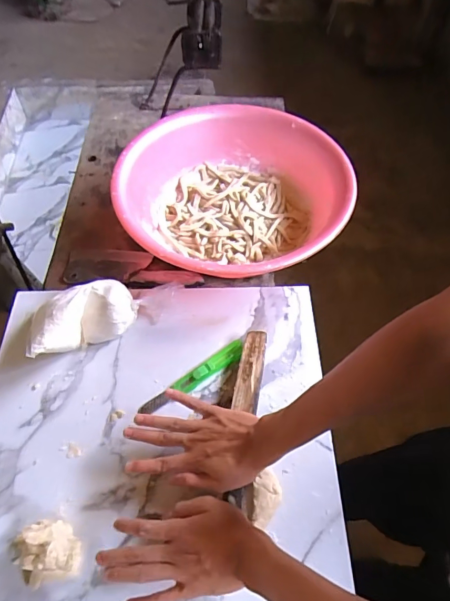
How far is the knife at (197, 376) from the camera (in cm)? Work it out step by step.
Edge pixels: (139, 413), (241, 339)
Actual size across the view ≈ 19.2 cm
Size in pixels = √((241 - 139)² + (413 - 339)²) = 126 px
Focal length ≈ 410 px
Depth = focal length · actual size / size in pixels = 410 · 19.2 / 126 = 62.5 cm
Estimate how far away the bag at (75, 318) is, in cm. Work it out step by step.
Edge pixels: (29, 332), (137, 304)
Actual size across the view ≈ 17.2 cm
Size in pixels = √((137 - 29)² + (332 - 304)²) = 112 px
Depth = focal length · actual size / size in pixels = 410 · 17.2 / 112 = 63.0 cm
